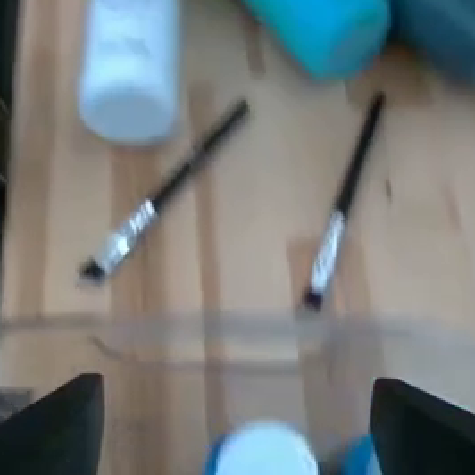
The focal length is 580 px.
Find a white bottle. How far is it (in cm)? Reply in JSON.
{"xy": [131, 66], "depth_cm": 27.0}
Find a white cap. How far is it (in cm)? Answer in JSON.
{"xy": [265, 461], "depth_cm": 15.3}
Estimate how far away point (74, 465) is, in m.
0.085
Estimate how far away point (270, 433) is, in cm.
15.6
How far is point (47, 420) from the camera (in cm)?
8.3
